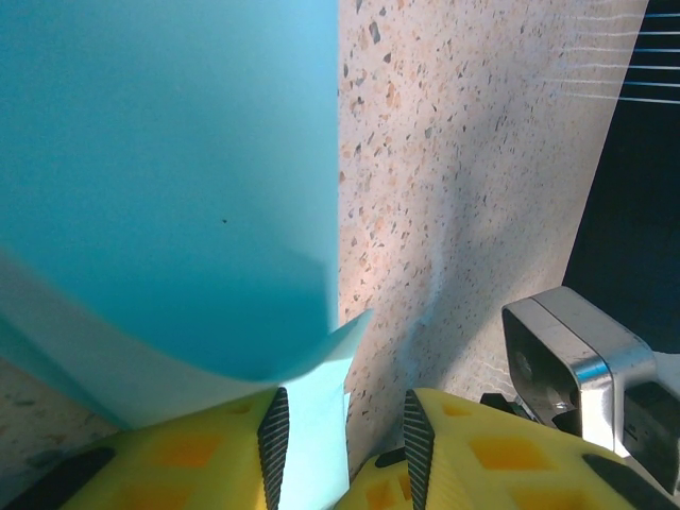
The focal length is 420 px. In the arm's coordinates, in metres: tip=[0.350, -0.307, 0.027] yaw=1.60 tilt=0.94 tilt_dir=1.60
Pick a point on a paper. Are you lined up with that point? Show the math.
Paper: at (171, 159)
Going straight down, the gripper lands at: (307, 384)
Offset right in the image ≈ -0.020 m
Offset up in the image ≈ 0.058 m
Image right, in the arm's axes = (cos(yaw), sin(yaw)) = (cos(1.60), sin(1.60)) = (-0.029, 1.000)
Image up, in the arm's axes = (-sin(yaw), cos(yaw)) = (-1.000, -0.029)
Move = offset right × image right + offset up × image up = -0.020 × (-0.029, 1.000) + 0.058 × (-1.000, -0.029) = (-0.057, -0.022) m
New position = tip + move = (0.350, -0.307) + (-0.057, -0.022) = (0.293, -0.329) m
Length of the move = √((-0.057)² + (-0.022)²) = 0.061 m
Lined up (within 0.02 m)? 0.061 ≥ 0.02, so no
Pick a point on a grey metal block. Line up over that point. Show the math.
Grey metal block: at (574, 362)
Going straight down, the gripper lands at: (307, 384)
Offset right in the image ≈ 0.055 m
Offset up in the image ≈ -0.007 m (measured parallel to the ground, though from here the point appears above the landing spot)
Image right, in the arm's axes = (cos(yaw), sin(yaw)) = (cos(1.60), sin(1.60)) = (-0.029, 1.000)
Image up, in the arm's axes = (-sin(yaw), cos(yaw)) = (-1.000, -0.029)
Move = offset right × image right + offset up × image up = 0.055 × (-0.029, 1.000) + (-0.007) × (-1.000, -0.029) = (0.005, 0.055) m
New position = tip + move = (0.350, -0.307) + (0.005, 0.055) = (0.355, -0.252) m
Length of the move = √(0.005² + 0.055²) = 0.055 m
Already lined up (within 0.02 m)? 0.055 ≥ 0.02, so no
